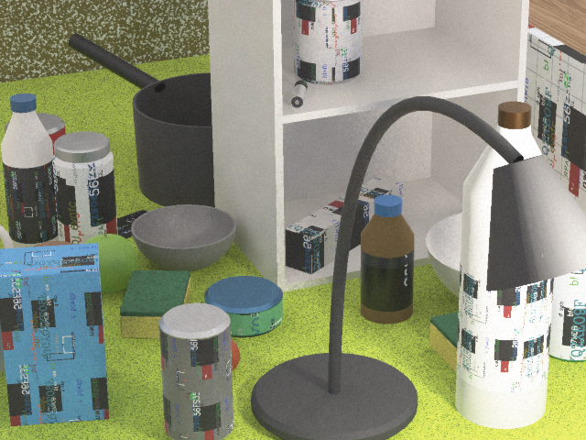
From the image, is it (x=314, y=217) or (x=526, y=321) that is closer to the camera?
(x=526, y=321)

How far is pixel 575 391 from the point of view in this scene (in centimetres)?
159.4

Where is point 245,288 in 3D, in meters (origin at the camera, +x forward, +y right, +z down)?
(1.731, -0.051, 0.074)

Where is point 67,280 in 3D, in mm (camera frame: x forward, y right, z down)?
(1490, -210, 57)

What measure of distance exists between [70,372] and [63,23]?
1.024 m

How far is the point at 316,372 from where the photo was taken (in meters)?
1.599

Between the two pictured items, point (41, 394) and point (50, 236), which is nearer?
point (41, 394)

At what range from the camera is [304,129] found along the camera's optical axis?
1.973 m

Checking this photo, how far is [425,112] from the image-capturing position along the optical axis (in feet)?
6.655

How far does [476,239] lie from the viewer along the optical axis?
1467mm

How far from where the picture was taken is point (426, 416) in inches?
61.23

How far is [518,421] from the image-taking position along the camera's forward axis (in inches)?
60.31

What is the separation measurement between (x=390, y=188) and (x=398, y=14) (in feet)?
0.715

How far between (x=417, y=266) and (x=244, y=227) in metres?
0.206

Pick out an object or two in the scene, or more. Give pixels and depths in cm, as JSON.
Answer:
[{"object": "can", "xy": [197, 372], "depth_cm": 147.3}]

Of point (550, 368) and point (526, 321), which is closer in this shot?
point (526, 321)

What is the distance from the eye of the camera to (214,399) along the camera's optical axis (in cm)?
149.1

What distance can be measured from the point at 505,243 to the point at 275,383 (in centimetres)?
42.0
